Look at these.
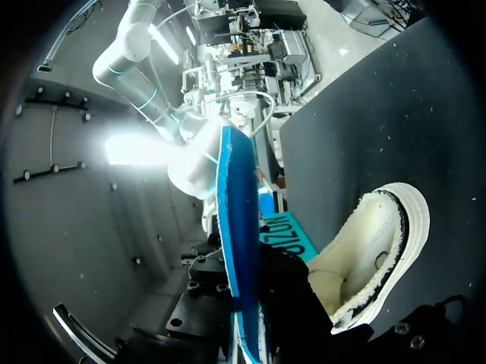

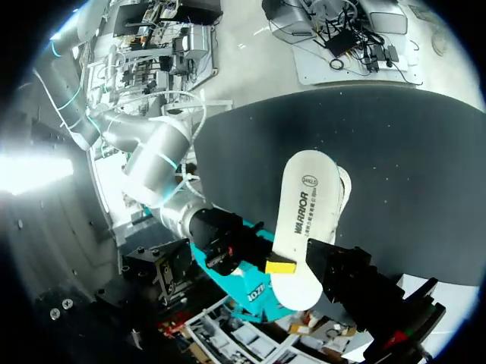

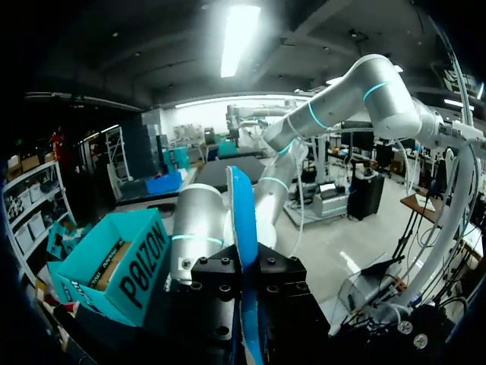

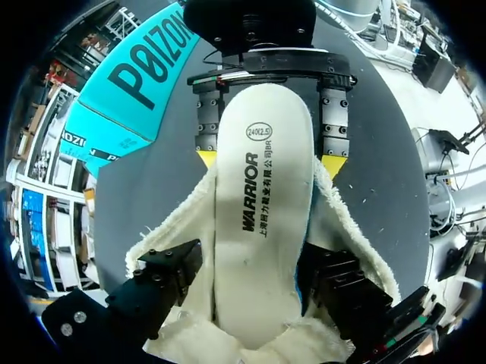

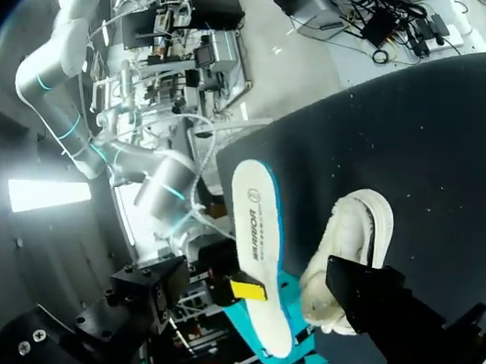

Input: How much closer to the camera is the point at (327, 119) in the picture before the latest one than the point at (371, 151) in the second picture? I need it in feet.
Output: 0.4 feet
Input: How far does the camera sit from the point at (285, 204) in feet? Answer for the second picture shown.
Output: 0.6 feet
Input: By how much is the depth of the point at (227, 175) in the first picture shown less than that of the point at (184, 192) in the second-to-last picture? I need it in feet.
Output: 0.4 feet
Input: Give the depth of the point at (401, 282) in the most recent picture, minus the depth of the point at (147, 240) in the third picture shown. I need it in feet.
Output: -1.1 feet
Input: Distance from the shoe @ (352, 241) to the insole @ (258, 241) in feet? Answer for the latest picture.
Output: 0.5 feet
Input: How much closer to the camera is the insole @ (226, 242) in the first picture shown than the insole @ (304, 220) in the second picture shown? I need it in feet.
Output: 0.3 feet
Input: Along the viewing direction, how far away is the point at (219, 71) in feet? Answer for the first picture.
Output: 4.8 feet
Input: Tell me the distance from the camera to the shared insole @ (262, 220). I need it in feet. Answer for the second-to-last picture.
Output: 0.3 feet
